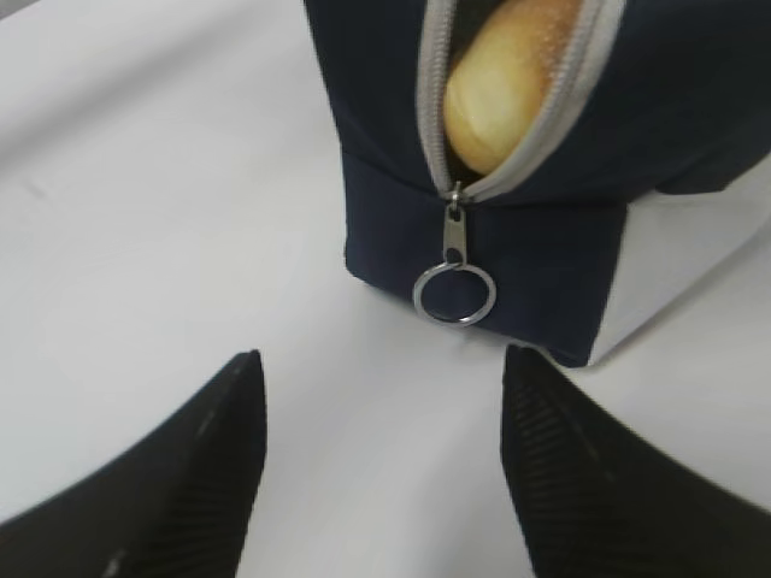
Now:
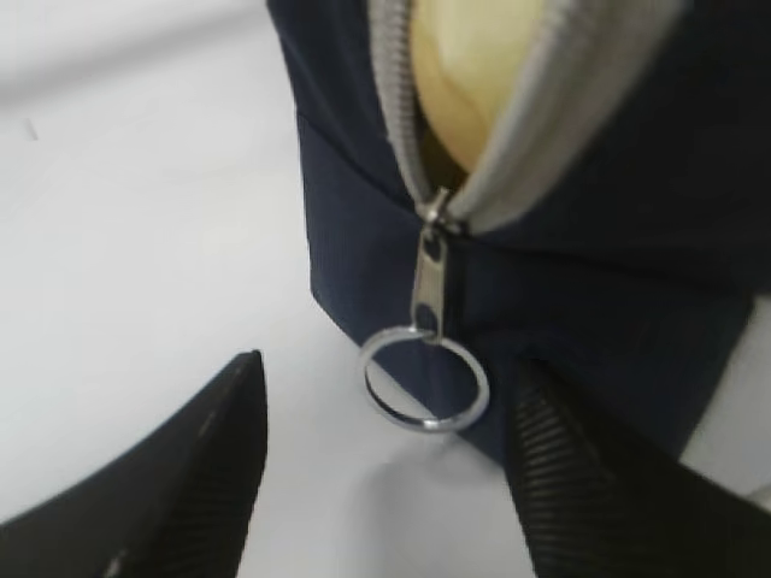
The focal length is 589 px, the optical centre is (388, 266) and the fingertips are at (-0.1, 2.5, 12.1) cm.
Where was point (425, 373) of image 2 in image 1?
[450, 290]
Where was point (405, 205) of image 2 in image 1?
[432, 194]
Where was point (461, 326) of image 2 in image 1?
[475, 256]
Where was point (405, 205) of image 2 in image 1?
[432, 194]
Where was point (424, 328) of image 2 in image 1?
[453, 262]
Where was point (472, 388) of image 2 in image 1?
[485, 292]
